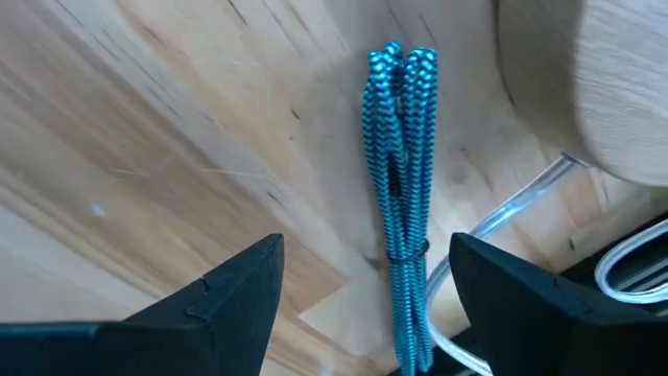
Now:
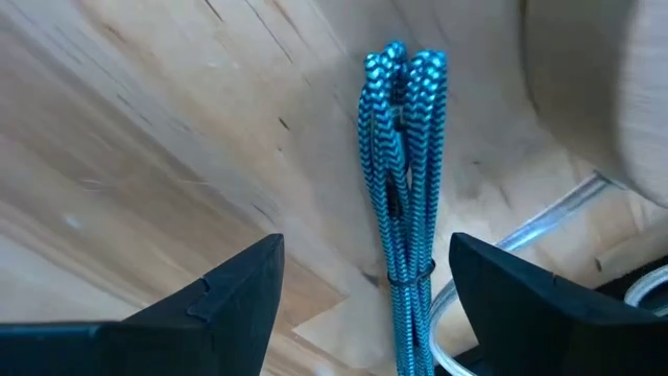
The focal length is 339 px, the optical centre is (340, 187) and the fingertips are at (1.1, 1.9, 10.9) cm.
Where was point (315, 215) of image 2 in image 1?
[321, 200]
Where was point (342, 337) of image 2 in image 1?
[344, 323]
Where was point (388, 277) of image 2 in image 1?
[388, 256]
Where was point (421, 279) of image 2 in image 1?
[417, 257]
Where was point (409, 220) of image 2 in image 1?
[407, 199]
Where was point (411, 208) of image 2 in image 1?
[409, 186]
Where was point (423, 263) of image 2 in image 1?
[419, 242]
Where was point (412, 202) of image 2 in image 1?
[410, 180]
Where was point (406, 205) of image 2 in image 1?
[405, 184]
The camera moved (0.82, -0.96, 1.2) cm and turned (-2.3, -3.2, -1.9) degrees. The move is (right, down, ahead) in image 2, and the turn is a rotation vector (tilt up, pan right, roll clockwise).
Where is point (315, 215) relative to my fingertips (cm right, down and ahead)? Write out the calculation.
Same point in image 1: (321, 200)
Lens distortion: small
Corrected for the turn = (321, 200) rotated by (2.3, 3.2, 1.9) degrees = (340, 186)
Disparity in y = 186 - 215 = -29 px
Pixels from centre = 186 - 187 = -1 px
Depth = (focal length × move down - pixels from centre × move ahead) / disparity = (339 × (-0.96) - (-1) × 1.2) / (-29) = (-325.44 - (-1.2)) / (-29) = -324.24 / (-29) = 11.2 cm
Right of the camera = (x - centre x) × depth / focal length = (315 - 340) × 11.2 / 339 = -0.8 cm
Down from the camera = (y - centre y) × depth / focal length = (215 - 187) × 11.2 / 339 = 0.9 cm
From the fingertips = (right, down, depth) - fingertips = (-0.8, 0.9, 11.2) - (1.1, 1.9, 10.9) = (-1.9, -1.0, 0.3) cm
Would closing now pinch that exact spot? maybe
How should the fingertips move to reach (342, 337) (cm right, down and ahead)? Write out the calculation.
Same point in image 1: (344, 323)
Lens distortion: small
Corrected for the turn = (344, 323) rotated by (2.3, 3.2, 1.9) degrees = (359, 308)
Disparity in y = 308 - 337 = -29 px
Pixels from centre = 308 - 187 = 121 px
Depth = (focal length × move down - pixels from centre × move ahead) / disparity = (339 × (-0.96) - 121 × 1.2) / (-29) = (-325.44 - 145.2) / (-29) = -470.64 / (-29) = 16.2 cm
Right of the camera = (x - centre x) × depth / focal length = (342 - 340) × 16.2 / 339 = 0.1 cm
Down from the camera = (y - centre y) × depth / focal length = (337 - 187) × 16.2 / 339 = 7.2 cm
From the fingertips = (right, down, depth) - fingertips = (0.1, 7.2, 16.2) - (1.1, 1.9, 10.9) = (-1.0, 5.3, 5.3) cm
Would closing now pinch that exact spot? no
